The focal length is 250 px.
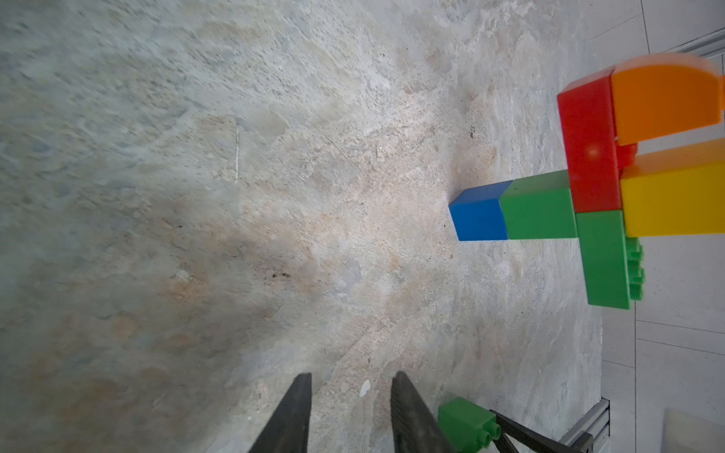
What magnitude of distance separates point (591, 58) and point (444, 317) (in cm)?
68.0

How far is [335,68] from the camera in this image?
0.453 ft

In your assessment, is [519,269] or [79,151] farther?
[519,269]

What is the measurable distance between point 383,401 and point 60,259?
0.521ft

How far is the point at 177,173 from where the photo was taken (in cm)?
9.5

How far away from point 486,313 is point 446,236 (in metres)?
0.092

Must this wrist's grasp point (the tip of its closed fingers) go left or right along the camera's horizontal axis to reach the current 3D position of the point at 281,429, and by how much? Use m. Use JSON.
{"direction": "left", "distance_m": 0.019}

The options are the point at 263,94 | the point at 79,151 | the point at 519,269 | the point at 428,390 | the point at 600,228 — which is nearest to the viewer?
the point at 79,151

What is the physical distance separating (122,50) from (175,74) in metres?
0.015

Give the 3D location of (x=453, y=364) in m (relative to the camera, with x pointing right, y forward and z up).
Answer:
(0.081, 0.201, -0.094)

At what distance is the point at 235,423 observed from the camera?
0.104 meters

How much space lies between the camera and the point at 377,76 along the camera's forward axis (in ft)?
0.514

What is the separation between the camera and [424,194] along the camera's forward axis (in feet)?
0.602

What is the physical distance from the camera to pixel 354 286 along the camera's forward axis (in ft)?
0.469

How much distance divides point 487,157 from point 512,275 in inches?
4.78

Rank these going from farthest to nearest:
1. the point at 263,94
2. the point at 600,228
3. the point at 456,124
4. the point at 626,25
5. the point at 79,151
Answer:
1. the point at 626,25
2. the point at 456,124
3. the point at 600,228
4. the point at 263,94
5. the point at 79,151

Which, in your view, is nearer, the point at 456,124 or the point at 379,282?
the point at 379,282

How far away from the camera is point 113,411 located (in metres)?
0.083

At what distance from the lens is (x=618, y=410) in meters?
0.552

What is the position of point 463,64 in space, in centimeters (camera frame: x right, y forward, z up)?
(9.7, 21.9, 14.1)

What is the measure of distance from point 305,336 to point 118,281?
75 mm

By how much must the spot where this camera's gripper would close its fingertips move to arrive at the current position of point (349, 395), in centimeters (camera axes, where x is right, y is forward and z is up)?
(-0.1, 4.4, -3.1)

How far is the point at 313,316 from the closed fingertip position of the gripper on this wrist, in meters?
0.040

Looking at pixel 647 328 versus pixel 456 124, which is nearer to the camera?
pixel 456 124

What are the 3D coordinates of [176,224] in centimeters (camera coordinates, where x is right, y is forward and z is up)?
(-6.5, 9.4, 0.5)

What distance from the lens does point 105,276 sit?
8.2cm

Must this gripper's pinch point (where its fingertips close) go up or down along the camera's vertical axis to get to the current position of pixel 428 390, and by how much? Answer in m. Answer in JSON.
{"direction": "down", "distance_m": 0.051}
